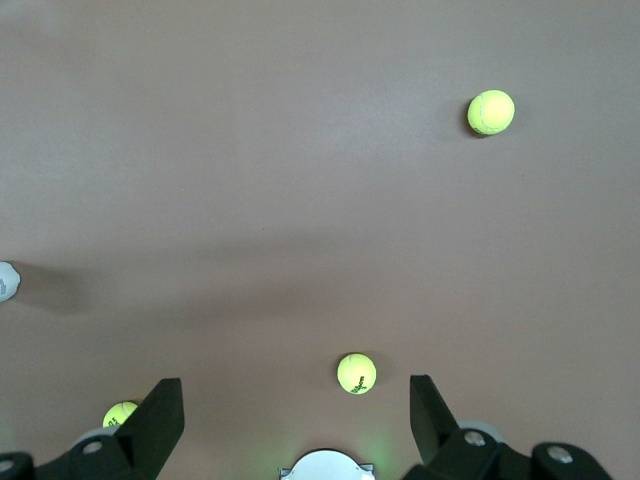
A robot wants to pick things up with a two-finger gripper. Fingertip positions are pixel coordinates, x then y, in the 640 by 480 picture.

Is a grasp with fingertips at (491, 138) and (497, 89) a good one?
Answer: Yes

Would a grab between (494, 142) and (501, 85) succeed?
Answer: Yes

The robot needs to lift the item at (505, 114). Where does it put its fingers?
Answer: [[480, 86], [495, 139]]

